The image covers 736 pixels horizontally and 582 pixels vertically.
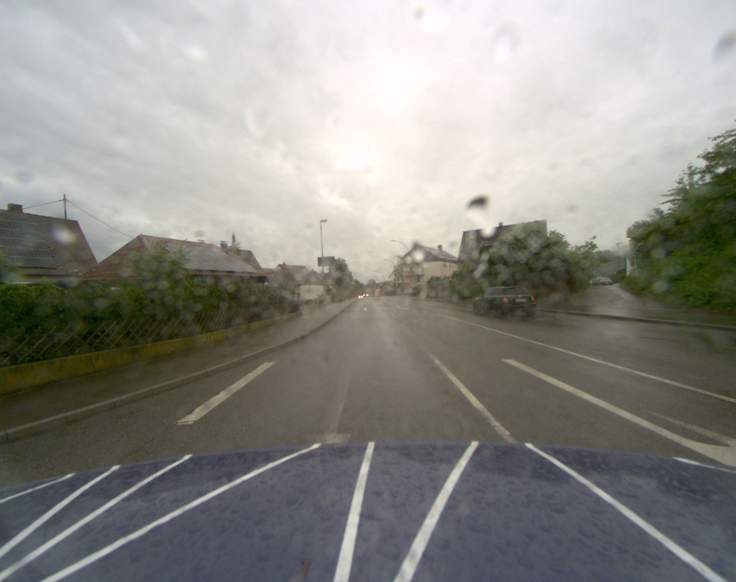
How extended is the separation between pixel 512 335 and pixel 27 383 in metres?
11.2

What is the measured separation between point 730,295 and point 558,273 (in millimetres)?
9571

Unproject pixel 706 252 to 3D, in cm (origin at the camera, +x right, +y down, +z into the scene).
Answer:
(1692, -193, 1497)

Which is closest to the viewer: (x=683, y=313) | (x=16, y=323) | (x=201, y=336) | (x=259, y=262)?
(x=16, y=323)

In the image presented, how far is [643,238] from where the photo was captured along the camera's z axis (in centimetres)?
2431

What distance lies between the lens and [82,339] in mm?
5967

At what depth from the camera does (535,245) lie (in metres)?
20.3

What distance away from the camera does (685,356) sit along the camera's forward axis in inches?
257

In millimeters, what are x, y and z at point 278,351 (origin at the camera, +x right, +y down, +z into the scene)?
(-2364, 1615, 8220)

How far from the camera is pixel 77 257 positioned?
2395 cm

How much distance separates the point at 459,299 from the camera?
30.1m

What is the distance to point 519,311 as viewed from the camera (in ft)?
41.1

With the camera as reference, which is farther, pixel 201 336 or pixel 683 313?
pixel 683 313

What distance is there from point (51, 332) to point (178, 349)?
228 cm

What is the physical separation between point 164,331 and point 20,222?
26.0 m

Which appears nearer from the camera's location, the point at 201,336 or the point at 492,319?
the point at 201,336

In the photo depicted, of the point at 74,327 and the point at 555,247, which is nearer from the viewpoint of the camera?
the point at 74,327

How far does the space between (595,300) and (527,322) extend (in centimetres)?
957

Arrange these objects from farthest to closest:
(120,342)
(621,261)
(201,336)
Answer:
(621,261), (201,336), (120,342)

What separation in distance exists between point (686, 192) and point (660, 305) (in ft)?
19.2

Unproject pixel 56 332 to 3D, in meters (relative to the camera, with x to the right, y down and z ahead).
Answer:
(-5.85, 0.78, 5.86)

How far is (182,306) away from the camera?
820cm

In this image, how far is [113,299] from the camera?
6748mm
